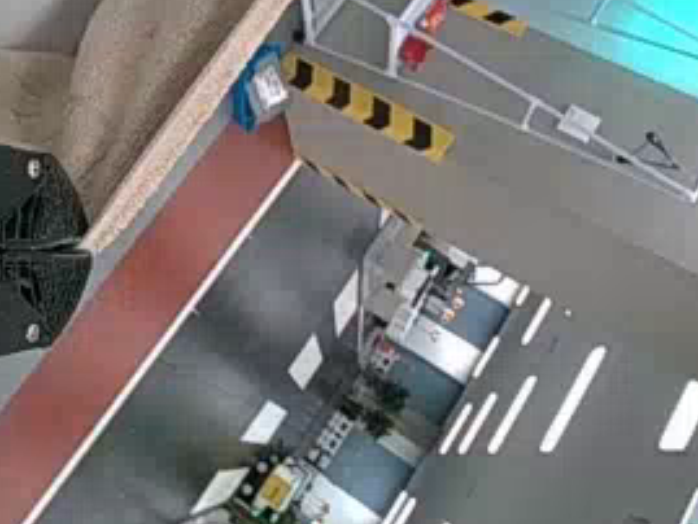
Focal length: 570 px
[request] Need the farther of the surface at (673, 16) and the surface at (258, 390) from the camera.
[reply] The surface at (258, 390).
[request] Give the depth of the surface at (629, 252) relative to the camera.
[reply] About 7.0 feet.
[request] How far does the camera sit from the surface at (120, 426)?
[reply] About 10.1 feet.
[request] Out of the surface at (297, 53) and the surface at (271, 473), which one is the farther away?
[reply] The surface at (271, 473).
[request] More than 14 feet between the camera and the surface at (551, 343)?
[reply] Yes.
